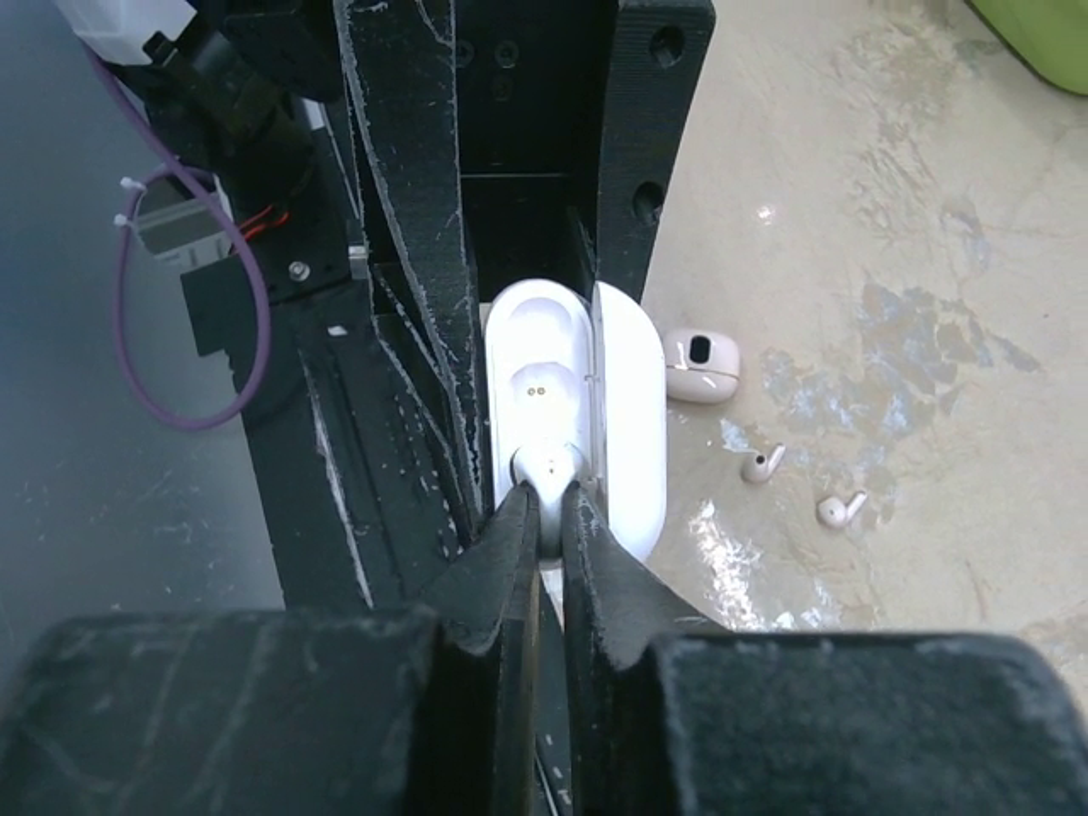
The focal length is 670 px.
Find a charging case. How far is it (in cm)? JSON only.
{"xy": [575, 373], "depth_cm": 15.2}
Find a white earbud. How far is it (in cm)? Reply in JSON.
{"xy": [833, 514], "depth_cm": 38.9}
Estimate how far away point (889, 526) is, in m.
0.395
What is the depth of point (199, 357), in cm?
44.4
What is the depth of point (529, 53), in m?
0.147
